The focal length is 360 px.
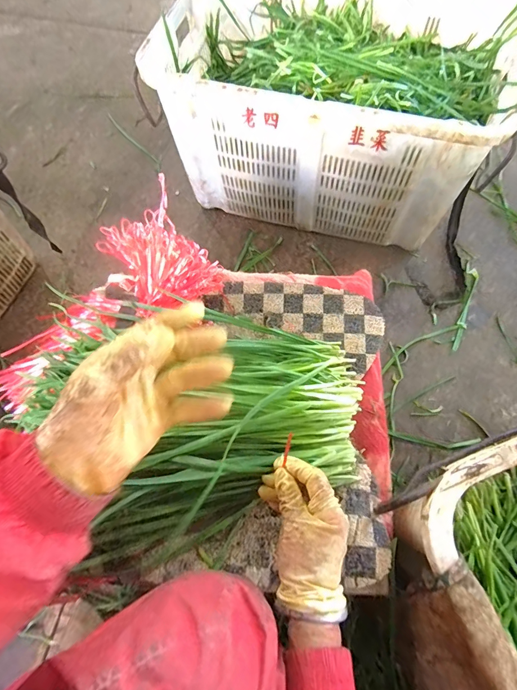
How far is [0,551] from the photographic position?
210 millimetres

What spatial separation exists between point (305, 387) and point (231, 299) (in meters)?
0.20

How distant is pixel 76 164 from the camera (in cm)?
106.4

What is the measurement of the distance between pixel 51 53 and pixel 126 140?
52.1cm

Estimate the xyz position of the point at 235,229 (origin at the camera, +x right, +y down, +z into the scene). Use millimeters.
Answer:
(-58, -302, 947)

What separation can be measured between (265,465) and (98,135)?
1.15 metres

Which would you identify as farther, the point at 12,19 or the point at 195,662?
the point at 12,19

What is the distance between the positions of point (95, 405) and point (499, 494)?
534mm

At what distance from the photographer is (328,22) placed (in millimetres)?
795

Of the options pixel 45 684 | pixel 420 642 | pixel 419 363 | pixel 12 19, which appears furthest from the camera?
pixel 12 19

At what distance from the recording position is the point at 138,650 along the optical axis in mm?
222

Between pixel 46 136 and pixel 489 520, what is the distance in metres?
1.42

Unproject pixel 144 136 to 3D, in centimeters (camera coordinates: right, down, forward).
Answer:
(-34.0, -62.7, 109.0)

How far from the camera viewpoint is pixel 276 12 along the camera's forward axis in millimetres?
830

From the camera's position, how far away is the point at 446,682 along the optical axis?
374mm

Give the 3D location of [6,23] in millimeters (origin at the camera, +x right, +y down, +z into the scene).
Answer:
(-907, -1161, 1322)

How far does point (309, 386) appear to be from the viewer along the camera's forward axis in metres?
0.40

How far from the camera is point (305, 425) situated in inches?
15.32

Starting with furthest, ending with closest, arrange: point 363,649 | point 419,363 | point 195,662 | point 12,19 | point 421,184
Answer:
point 12,19 > point 419,363 > point 421,184 > point 363,649 > point 195,662

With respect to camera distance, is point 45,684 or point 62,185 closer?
point 45,684

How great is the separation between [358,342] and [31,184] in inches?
40.03

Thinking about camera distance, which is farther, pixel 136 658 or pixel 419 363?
pixel 419 363

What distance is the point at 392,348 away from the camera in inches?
30.88
